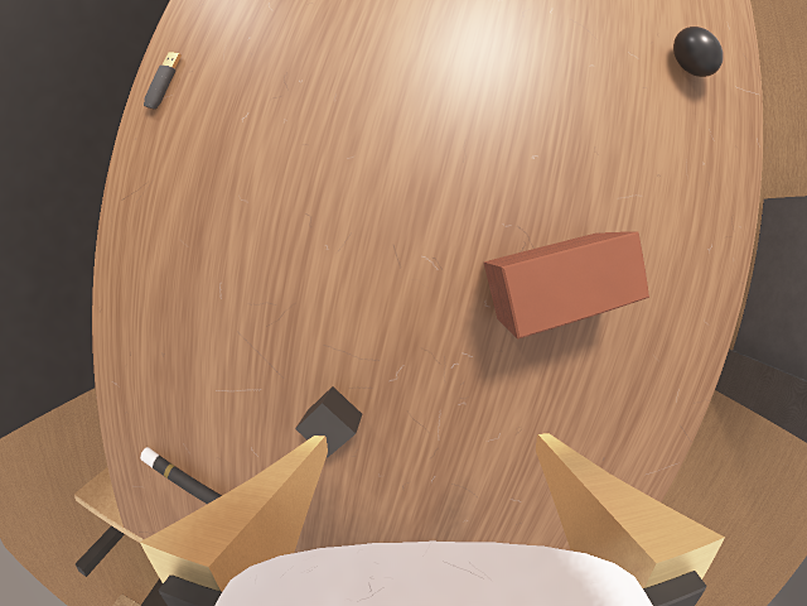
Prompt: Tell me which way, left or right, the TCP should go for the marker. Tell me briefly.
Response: Left, that's it.

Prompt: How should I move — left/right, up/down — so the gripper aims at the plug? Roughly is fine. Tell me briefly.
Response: Approximately 19 centimetres to the left and 20 centimetres up.

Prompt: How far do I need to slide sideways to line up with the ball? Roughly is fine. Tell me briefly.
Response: From here, 18 centimetres to the right.

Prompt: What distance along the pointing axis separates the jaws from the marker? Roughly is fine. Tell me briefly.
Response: Roughly 8 centimetres.

